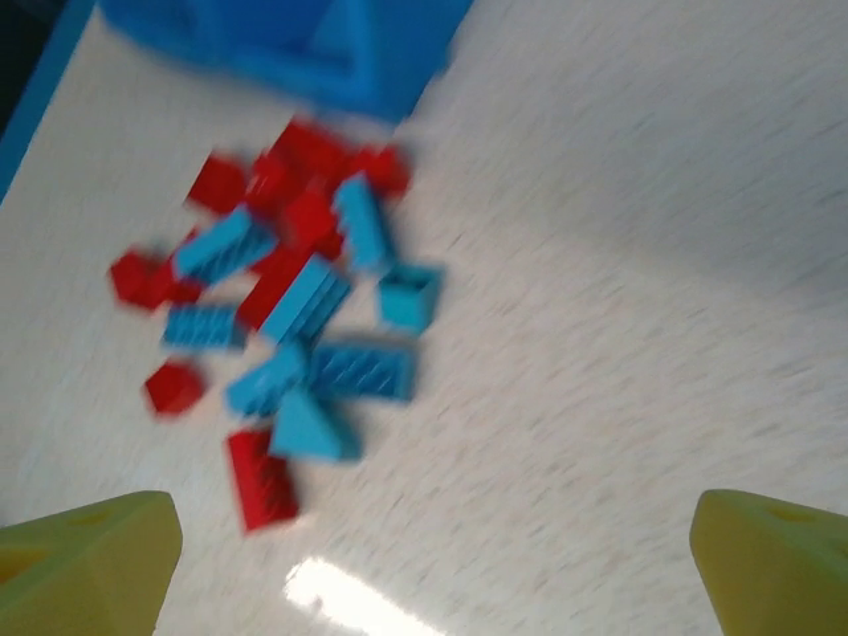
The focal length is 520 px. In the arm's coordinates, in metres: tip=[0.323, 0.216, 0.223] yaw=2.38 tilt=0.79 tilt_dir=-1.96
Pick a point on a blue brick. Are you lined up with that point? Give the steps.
Blue brick: pixel (236, 241)
Spot straight below the gripper: (564, 479)
Offset right in the image ~ -0.199 m
Offset up in the image ~ 0.155 m
Image right, in the arm's axes = (cos(yaw), sin(yaw)) = (cos(2.38), sin(2.38)) = (-0.724, 0.690)
Image up, in the arm's axes = (-sin(yaw), cos(yaw)) = (-0.690, -0.724)
Move = offset right * image right + offset up * image up = -0.199 * (-0.724, 0.690) + 0.155 * (-0.690, -0.724) = (0.037, -0.250) m
New position = tip + move = (0.323, 0.216) + (0.037, -0.250) = (0.360, -0.034) m
Length of the move = sqrt(0.037**2 + (-0.250)**2) = 0.253 m
Lined up (within 0.02 m)? 0.253 >= 0.02, so no
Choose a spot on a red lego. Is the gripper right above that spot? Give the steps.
Red lego: pixel (260, 476)
Spot straight below the gripper: (564, 479)
Offset right in the image ~ -0.181 m
Offset up in the image ~ 0.001 m
Image right, in the arm's axes = (cos(yaw), sin(yaw)) = (cos(2.38), sin(2.38)) = (-0.724, 0.690)
Image up, in the arm's axes = (-sin(yaw), cos(yaw)) = (-0.690, -0.724)
Move = offset right * image right + offset up * image up = -0.181 * (-0.724, 0.690) + 0.001 * (-0.690, -0.724) = (0.130, -0.126) m
New position = tip + move = (0.323, 0.216) + (0.130, -0.126) = (0.453, 0.090) m
Length of the move = sqrt(0.130**2 + (-0.126)**2) = 0.181 m
Lined up (within 0.02 m)? 0.181 >= 0.02, so no
